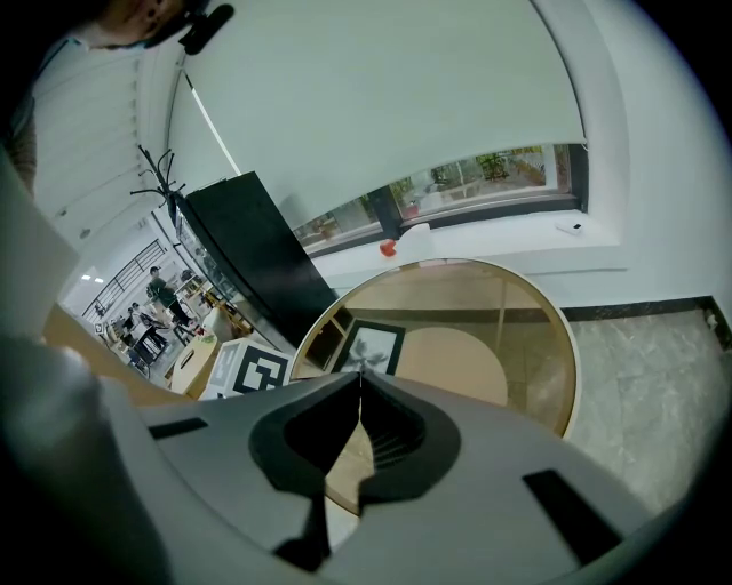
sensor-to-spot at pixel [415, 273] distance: 54.4 centimeters
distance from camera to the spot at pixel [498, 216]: 62.0 centimeters
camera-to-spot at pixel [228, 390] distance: 13.1 centimeters
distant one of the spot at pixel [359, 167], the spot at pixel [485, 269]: the spot at pixel [359, 167]
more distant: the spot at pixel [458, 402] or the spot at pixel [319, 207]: the spot at pixel [319, 207]
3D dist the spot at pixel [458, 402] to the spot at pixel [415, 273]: 50.6 centimeters
